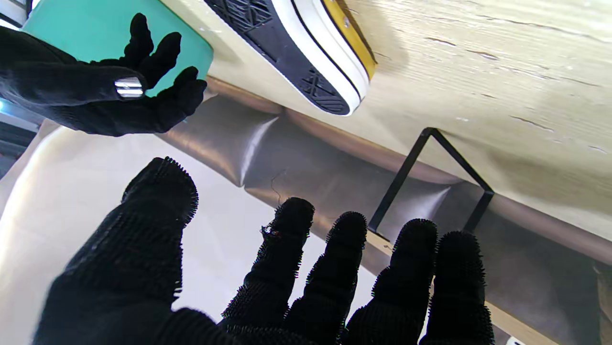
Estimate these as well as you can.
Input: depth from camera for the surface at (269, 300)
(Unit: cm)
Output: 10.3 centimeters
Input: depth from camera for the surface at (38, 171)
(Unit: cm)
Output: 65.0 centimeters
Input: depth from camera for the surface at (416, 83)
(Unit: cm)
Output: 26.5 centimeters
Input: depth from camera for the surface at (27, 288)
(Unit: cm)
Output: 64.2 centimeters
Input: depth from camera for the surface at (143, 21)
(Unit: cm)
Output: 25.2 centimeters
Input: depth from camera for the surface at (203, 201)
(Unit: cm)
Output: 66.8 centimeters
